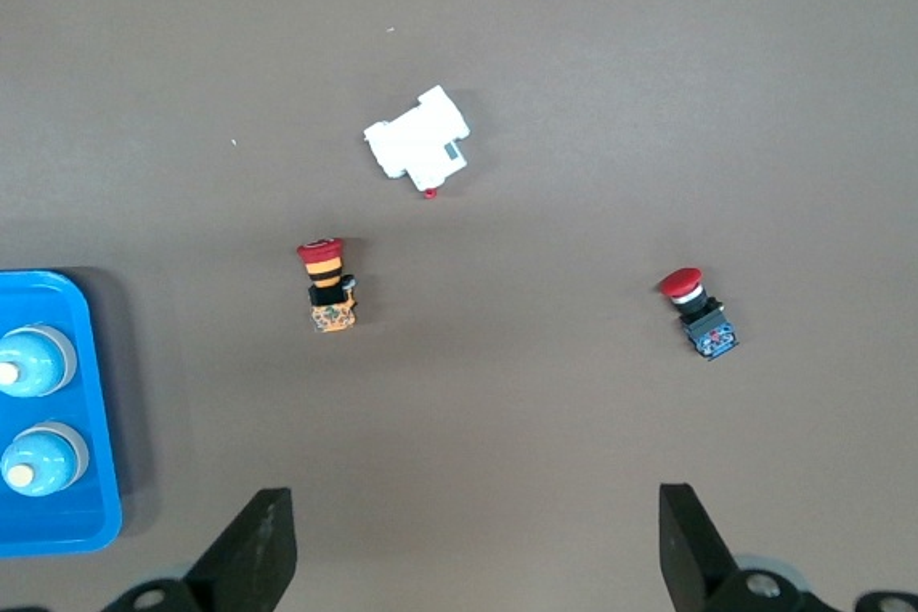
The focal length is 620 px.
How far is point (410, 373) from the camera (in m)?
0.575
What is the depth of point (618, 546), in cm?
60.9
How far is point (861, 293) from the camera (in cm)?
56.8
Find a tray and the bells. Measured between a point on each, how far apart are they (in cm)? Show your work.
Tray: at (66, 527), depth ≈ 57.5 cm
Bells: at (32, 360), depth ≈ 52.9 cm
Gap in the image plane ≈ 16.3 cm
Depth gap = 57.5 − 52.9 = 4.6 cm
Total distance = √(gap in the image plane² + depth gap²) = √(16.3² + 4.6²) = 16.9 cm
